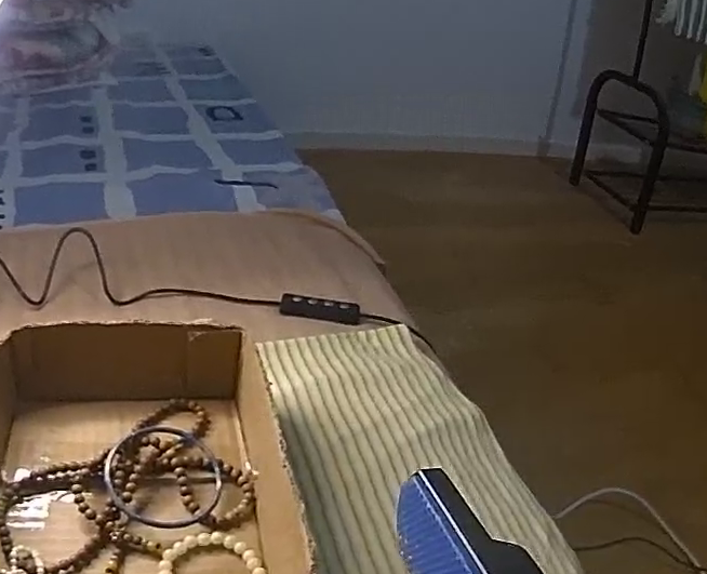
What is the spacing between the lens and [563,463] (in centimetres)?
92.3

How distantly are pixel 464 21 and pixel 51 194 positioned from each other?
1.454m

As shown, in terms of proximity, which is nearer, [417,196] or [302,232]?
[302,232]

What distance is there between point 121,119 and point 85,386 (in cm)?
69.2

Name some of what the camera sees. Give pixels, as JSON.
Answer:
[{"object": "dark thin bangle", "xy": [163, 485]}]

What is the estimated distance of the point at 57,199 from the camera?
0.719 metres

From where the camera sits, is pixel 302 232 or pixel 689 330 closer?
pixel 302 232

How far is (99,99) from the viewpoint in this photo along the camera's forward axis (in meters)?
1.071

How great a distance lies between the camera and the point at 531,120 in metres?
2.060

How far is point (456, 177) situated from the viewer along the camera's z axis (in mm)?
1832

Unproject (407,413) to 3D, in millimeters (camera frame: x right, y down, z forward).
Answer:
(40, 88, 465)

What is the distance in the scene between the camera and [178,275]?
0.592 m

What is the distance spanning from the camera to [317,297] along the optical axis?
596 mm

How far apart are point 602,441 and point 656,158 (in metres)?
0.921

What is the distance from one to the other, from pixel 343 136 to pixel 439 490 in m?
1.840

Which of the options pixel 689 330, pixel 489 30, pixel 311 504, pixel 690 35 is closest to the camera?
pixel 311 504

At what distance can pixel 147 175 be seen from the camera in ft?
2.643

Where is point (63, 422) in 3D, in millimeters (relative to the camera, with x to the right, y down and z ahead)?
(-185, 89, 395)
